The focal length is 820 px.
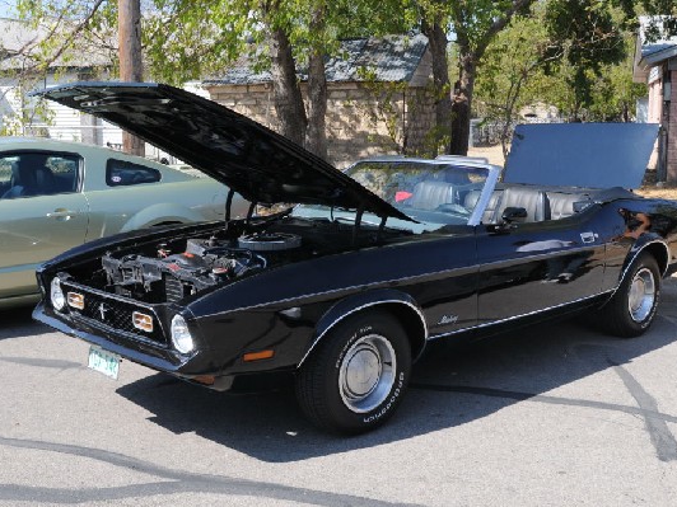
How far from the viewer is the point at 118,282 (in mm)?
4855

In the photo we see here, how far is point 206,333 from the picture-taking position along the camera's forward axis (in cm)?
391

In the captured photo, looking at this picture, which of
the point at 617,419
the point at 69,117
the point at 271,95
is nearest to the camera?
the point at 617,419

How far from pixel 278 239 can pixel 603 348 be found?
288cm

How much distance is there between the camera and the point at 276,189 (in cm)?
537

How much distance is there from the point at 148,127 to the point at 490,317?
2429mm

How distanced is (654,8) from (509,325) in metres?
19.3

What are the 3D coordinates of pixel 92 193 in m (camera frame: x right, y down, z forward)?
(-2.11, -0.51, 7.09)

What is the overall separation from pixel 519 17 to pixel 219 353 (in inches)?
725

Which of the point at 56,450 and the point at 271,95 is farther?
the point at 271,95

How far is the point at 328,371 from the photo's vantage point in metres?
4.29

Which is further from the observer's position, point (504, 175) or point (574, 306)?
point (504, 175)

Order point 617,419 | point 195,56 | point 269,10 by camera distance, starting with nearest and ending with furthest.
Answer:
point 617,419, point 269,10, point 195,56

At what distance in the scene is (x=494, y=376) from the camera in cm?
563

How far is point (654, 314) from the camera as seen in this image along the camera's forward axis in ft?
22.3

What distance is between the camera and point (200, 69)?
1493cm

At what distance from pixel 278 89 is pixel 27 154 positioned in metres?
7.25

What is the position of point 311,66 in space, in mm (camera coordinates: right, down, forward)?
(-439, -3007, 13244)

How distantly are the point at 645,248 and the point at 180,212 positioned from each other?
400cm

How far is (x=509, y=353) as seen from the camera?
619 centimetres

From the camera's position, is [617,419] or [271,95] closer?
[617,419]

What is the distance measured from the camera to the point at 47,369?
19.0 feet

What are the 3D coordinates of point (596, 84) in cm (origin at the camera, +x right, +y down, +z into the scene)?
(950, -624, 3020)
